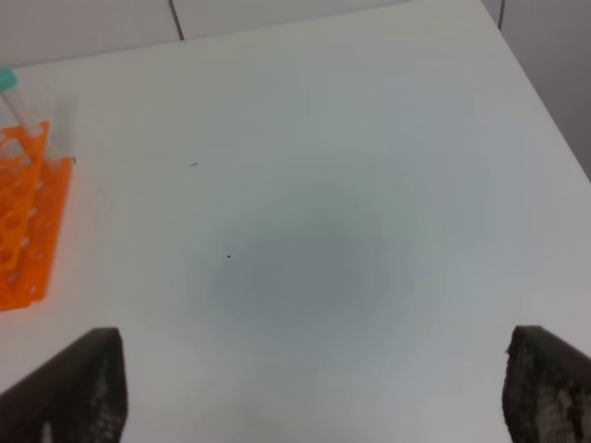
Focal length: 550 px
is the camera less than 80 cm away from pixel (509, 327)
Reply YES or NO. YES
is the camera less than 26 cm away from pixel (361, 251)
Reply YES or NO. NO
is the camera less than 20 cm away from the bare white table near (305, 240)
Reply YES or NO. NO
